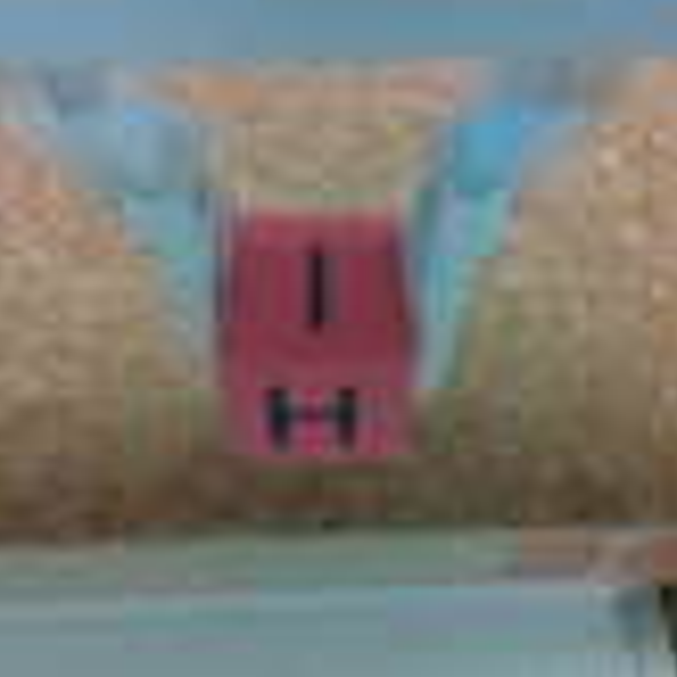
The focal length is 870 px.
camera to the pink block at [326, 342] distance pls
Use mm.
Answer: 162 mm.
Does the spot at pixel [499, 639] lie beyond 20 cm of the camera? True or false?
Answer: True.
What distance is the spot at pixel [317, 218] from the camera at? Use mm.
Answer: 173 mm.
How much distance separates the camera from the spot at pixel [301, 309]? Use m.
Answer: 0.165 m.
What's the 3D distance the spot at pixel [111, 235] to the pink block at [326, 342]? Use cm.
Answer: 10.7 cm.
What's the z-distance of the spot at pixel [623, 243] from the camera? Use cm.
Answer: 24.1 cm.
